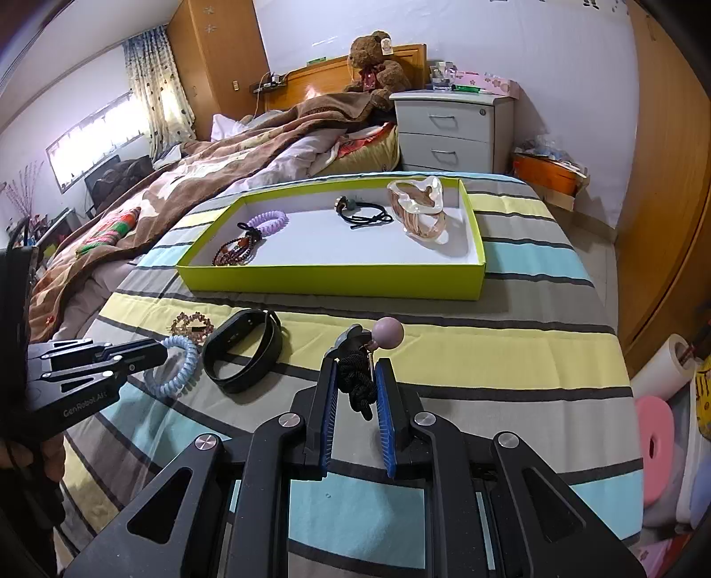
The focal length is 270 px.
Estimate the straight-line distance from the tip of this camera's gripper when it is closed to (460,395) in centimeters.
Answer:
6.2

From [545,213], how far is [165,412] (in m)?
0.415

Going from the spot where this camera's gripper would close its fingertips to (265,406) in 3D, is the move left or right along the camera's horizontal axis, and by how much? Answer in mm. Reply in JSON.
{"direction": "left", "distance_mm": 56}

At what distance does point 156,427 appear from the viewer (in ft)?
0.481

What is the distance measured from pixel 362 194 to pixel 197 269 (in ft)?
0.637

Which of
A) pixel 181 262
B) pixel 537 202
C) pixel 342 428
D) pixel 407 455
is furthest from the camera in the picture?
pixel 537 202

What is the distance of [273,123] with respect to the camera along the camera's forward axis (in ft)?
3.786

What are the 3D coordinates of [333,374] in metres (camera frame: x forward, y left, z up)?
(0.101, 0.007, -0.029)

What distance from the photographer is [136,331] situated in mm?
225

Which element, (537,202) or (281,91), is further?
(281,91)

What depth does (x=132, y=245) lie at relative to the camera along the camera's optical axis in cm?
53.9

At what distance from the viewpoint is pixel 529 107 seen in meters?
0.809

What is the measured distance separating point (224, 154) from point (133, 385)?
4.466 feet

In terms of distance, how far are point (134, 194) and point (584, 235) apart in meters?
2.602

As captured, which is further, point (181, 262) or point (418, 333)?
point (181, 262)

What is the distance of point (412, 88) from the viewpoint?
3.239 feet

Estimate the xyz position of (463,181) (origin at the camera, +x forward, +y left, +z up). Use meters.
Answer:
(0.323, -0.148, 0.158)

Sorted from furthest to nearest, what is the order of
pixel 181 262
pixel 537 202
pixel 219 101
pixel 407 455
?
pixel 219 101 > pixel 537 202 > pixel 181 262 > pixel 407 455

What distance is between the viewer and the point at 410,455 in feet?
0.214

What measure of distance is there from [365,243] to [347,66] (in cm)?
160.3

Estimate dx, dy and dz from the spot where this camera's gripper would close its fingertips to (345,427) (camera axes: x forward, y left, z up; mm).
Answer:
(9, 6, -34)

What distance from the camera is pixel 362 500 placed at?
10.8 centimetres

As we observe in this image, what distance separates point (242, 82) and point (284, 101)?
42.9 centimetres

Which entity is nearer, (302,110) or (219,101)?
(302,110)

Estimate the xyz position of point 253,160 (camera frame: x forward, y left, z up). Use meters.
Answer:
(0.839, 0.354, 0.490)

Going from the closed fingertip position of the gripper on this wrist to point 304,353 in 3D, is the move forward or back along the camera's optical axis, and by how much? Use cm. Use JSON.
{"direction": "forward", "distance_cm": 4.9}

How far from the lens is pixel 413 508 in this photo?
0.101 metres
